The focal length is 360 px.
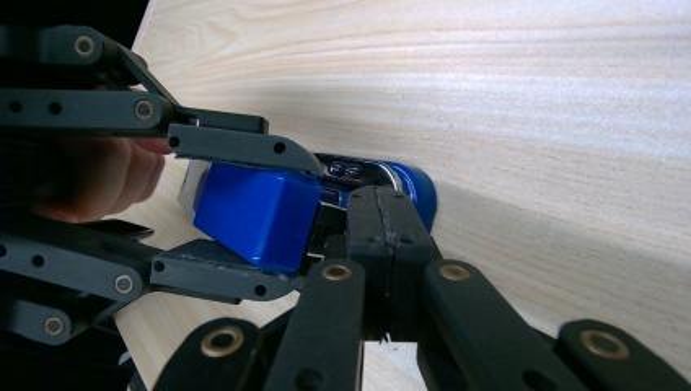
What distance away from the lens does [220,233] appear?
9.7 cm

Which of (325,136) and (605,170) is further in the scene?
(325,136)

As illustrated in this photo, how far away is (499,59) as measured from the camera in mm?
119

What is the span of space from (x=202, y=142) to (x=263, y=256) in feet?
0.109

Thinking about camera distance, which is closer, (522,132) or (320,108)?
(522,132)

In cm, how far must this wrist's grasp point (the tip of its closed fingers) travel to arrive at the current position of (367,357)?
5.2

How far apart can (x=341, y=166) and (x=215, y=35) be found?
0.229 meters

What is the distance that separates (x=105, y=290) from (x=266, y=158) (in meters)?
0.056

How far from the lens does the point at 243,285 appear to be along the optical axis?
0.303 feet

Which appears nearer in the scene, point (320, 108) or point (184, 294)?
point (184, 294)

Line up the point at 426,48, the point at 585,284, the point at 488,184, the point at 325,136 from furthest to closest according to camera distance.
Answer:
the point at 325,136
the point at 426,48
the point at 488,184
the point at 585,284

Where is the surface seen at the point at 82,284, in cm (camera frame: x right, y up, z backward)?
(-7.0, -2.4, -9.4)

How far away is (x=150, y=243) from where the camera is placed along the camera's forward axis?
27.1 cm

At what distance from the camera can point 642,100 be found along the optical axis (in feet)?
0.296

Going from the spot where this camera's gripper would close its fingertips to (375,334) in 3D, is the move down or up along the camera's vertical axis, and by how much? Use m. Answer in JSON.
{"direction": "down", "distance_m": 0.021}

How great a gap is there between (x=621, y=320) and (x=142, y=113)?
0.421 feet

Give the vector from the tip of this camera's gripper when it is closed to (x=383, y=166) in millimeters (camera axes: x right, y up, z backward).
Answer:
(4, 16, -1)

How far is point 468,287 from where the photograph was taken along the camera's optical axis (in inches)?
2.21

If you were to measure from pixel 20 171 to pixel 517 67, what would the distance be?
16.0 centimetres

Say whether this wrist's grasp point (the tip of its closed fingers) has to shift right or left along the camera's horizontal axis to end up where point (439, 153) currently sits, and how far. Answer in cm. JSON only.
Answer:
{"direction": "right", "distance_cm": 2.5}

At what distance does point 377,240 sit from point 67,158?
0.416 feet

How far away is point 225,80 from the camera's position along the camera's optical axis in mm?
253

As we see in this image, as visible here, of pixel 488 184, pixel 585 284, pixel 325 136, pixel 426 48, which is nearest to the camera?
pixel 585 284

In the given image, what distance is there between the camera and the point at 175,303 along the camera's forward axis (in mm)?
223

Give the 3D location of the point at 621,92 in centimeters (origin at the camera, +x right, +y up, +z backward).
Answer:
(7.4, 2.7, -9.4)

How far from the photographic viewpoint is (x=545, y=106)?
0.346 ft

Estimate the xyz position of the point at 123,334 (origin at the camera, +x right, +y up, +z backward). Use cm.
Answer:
(-16.8, -10.6, -26.6)
